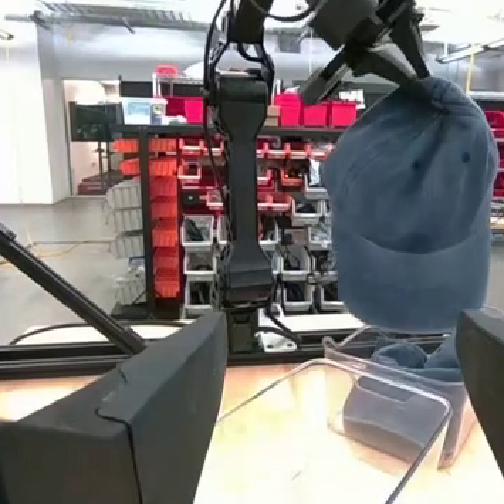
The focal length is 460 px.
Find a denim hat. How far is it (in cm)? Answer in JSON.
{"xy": [411, 168], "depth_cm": 42.8}
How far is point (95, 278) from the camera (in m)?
3.44
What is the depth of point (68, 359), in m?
0.66
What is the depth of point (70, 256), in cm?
399.8
